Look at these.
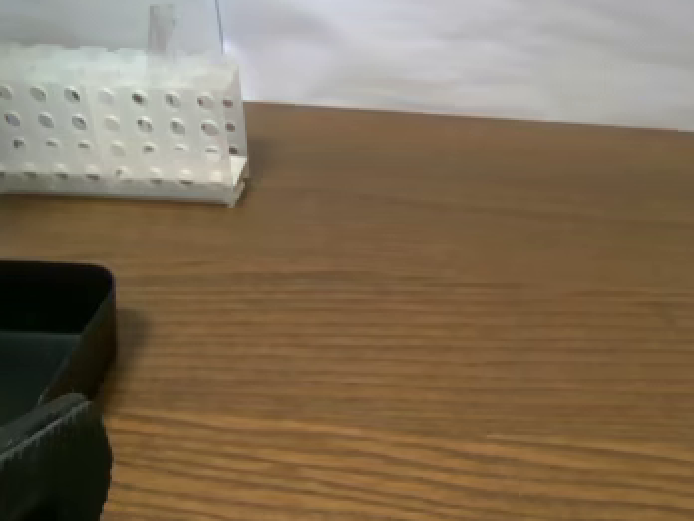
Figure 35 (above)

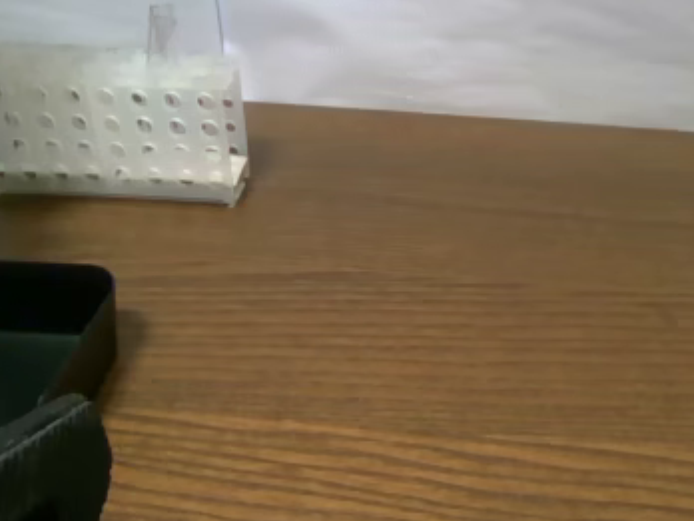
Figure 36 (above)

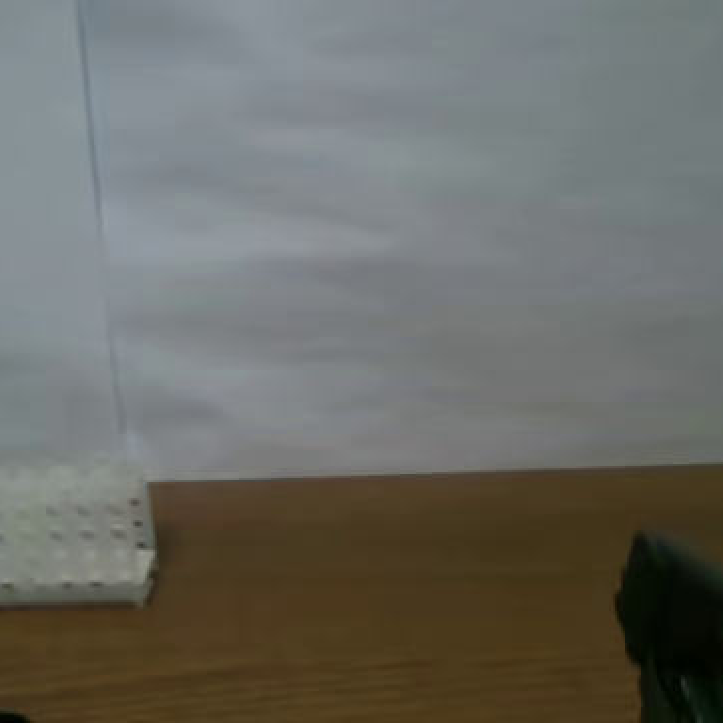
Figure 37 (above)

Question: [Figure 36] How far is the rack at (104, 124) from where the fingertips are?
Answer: 42.1 cm

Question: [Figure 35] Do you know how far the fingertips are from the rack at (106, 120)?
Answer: 42.0 cm

